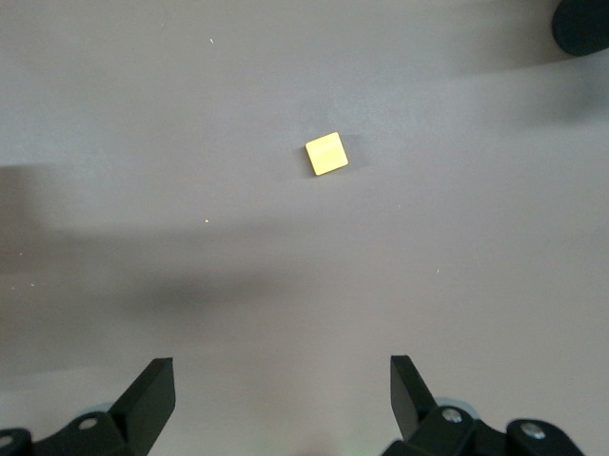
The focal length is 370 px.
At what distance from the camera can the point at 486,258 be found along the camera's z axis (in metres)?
0.618

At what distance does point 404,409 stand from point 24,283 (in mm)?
702

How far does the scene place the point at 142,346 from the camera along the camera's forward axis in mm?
638

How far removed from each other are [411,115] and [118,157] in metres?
0.466

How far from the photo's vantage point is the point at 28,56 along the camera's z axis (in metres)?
0.548

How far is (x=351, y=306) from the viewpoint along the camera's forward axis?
63.0cm

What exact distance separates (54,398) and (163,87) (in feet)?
1.896

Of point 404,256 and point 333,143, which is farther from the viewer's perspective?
point 404,256

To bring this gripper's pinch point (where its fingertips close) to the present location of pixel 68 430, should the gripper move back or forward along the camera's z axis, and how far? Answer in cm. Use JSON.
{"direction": "back", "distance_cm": 6.4}

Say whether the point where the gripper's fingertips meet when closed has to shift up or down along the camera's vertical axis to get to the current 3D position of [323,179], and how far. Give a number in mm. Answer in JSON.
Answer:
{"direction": "up", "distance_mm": 141}

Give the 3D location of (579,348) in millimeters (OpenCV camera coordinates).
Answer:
(487, 212, 650)

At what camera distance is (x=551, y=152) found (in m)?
0.587

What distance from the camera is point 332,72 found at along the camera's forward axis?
1.840 ft

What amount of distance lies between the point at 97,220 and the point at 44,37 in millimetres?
282

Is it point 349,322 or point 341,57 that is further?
point 349,322

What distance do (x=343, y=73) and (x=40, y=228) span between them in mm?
548

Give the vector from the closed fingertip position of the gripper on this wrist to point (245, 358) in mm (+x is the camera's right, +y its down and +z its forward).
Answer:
(-96, 168, 482)

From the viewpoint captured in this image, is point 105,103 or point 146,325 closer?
point 105,103

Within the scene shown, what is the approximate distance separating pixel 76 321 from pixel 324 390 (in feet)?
1.469

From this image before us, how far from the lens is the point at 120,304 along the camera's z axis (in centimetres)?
62.3

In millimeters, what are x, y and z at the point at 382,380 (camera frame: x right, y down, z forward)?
(135, 271, 657)

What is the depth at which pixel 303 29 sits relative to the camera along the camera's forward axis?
549mm

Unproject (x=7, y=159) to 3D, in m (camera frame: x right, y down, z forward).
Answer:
(-0.473, -0.111, 0.575)

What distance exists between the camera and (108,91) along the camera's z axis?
56.0 centimetres

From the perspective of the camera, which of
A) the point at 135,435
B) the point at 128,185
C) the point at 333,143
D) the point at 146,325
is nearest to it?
the point at 135,435

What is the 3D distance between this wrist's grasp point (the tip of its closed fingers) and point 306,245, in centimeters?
44.7

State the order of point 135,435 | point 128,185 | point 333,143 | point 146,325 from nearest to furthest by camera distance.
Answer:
point 135,435 < point 333,143 < point 128,185 < point 146,325
